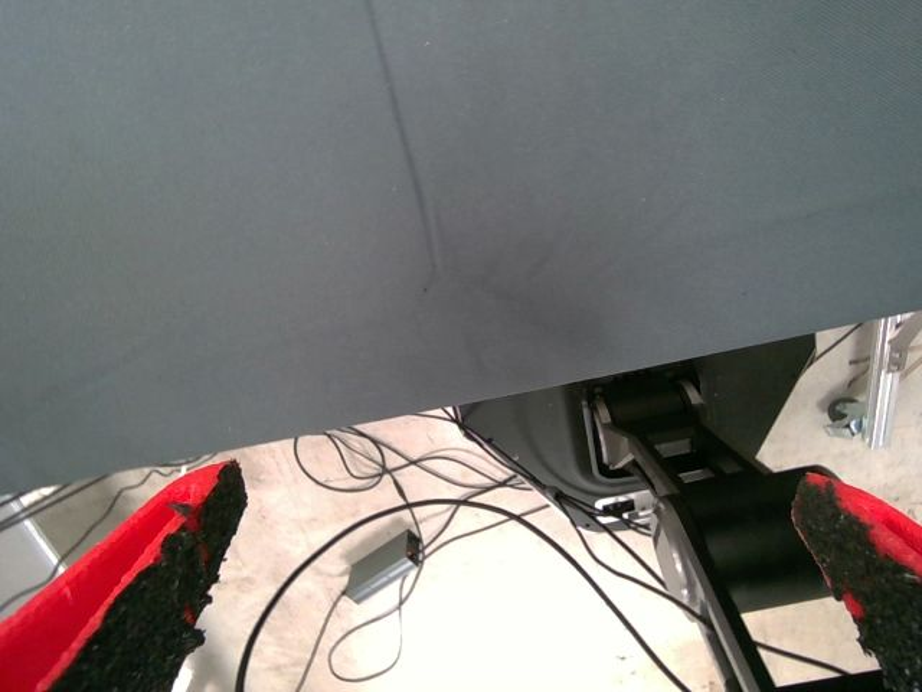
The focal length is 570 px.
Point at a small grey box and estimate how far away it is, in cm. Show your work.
Pixel: (392, 561)
Endpoints: (345, 590), (419, 543)
Apparent size = √((419 - 345)² + (590 - 543)²) = 88 px
Real size ≈ 27.6 cm
Distance = focal length · real size / apparent size = 570 · 27.6 / 88 = 178.8 cm
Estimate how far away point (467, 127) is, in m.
0.246
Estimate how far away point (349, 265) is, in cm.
27.2
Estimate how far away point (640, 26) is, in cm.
23.2
